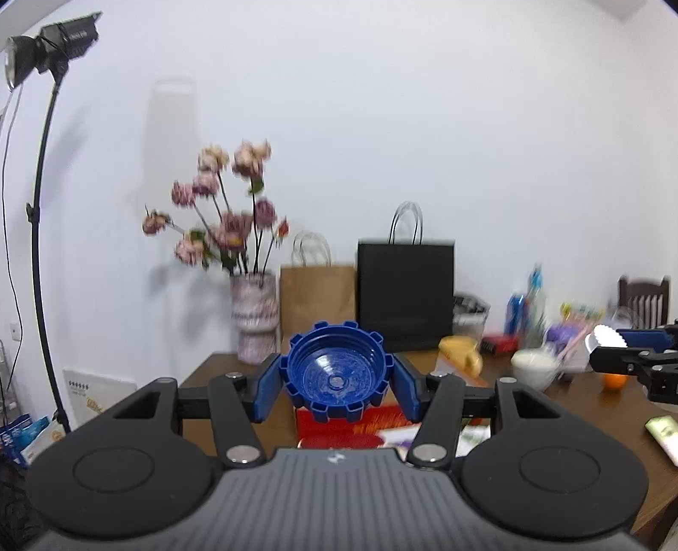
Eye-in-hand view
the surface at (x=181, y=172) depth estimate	87.8 centimetres
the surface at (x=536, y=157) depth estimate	89.5 centimetres
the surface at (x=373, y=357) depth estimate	14.8 centimetres
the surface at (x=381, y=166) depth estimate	89.1 centimetres
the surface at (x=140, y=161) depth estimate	86.8 centimetres
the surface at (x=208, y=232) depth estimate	78.6 centimetres
